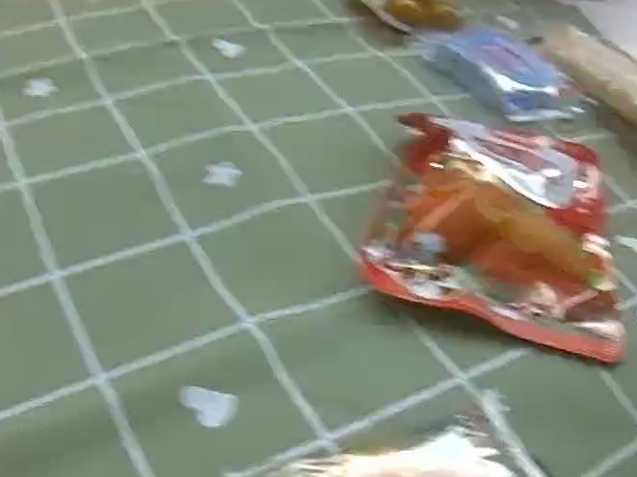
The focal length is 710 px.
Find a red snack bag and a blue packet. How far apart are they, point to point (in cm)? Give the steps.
Red snack bag: pixel (491, 221), depth ≈ 25.3 cm
Blue packet: pixel (502, 71), depth ≈ 34.6 cm
Difference in the image plane ≈ 9.9 cm
Depth difference = 34.6 − 25.3 = 9.3 cm
Total distance = √(difference in the image plane² + depth difference²) = √(9.9² + 9.3²) = 13.6 cm
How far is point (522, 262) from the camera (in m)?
0.255
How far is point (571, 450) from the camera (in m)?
0.216
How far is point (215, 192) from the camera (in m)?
0.259
